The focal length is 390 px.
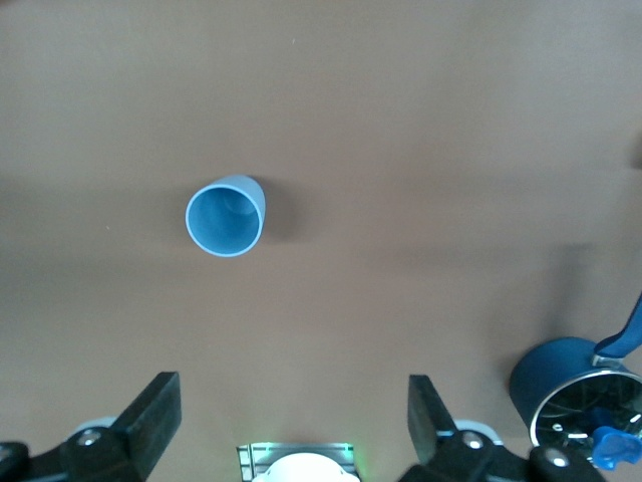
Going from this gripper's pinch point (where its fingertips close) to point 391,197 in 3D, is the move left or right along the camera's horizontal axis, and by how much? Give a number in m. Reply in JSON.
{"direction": "right", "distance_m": 0.098}

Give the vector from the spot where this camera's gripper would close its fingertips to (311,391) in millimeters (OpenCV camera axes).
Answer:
(-8, 175, 450)

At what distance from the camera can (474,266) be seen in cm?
53.2

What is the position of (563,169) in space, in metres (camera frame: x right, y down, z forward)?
(0.301, -0.092, 0.483)

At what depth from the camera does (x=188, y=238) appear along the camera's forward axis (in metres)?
0.520

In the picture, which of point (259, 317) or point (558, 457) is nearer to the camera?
point (558, 457)

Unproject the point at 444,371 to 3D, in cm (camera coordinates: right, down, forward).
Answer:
(18.8, 19.9, 59.8)

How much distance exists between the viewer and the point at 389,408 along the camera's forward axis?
62.6cm

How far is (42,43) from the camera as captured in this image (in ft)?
1.424

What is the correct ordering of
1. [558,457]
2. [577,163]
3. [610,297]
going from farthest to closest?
[610,297] → [577,163] → [558,457]

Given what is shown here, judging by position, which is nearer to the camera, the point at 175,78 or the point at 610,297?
the point at 175,78

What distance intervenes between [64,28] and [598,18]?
58.9cm

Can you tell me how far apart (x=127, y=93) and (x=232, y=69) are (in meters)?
0.128

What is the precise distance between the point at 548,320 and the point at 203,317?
1.654 feet

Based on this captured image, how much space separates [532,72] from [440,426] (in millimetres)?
460

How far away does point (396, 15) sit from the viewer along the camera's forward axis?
0.422m

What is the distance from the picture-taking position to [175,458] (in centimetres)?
67.0

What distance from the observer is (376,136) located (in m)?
0.470

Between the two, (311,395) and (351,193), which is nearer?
(351,193)

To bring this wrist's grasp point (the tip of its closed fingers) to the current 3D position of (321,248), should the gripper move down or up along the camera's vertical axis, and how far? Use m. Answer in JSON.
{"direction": "up", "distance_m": 0.052}

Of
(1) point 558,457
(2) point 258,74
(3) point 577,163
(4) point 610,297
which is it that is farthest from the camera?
(4) point 610,297

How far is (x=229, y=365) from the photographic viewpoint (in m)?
0.596

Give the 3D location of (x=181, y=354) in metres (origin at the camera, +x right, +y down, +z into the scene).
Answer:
(-0.217, 0.171, 0.589)

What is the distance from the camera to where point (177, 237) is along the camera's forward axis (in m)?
0.519

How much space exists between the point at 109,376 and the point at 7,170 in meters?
0.330

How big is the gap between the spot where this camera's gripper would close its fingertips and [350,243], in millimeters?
365

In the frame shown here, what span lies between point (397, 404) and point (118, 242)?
0.485m
